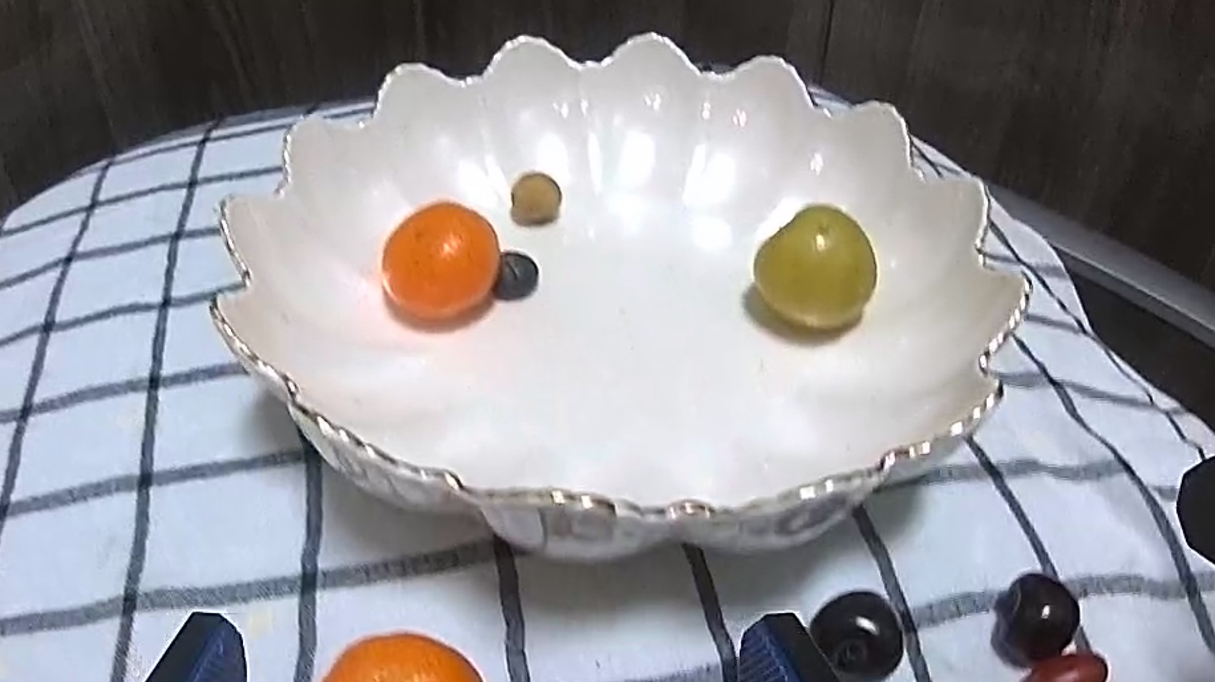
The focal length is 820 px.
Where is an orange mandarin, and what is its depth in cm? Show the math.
Location: (440, 260)
Edge pixels: (429, 328), (450, 201)
Apparent span = sqrt((450 - 429)^2 + (328 - 201)^2) = 129 px
True span ≈ 4.9 cm
Distance = focal length * true span / apparent span = 820 * 4.9 / 129 = 31.1 cm
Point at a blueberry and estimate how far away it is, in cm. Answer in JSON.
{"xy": [515, 277], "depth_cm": 31.9}
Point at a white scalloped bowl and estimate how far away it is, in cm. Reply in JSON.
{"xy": [939, 251], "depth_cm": 27.6}
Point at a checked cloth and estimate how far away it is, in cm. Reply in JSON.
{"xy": [75, 439], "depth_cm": 29.1}
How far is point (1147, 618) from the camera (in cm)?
20.2
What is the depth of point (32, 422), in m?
0.299
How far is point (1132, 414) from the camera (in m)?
0.259
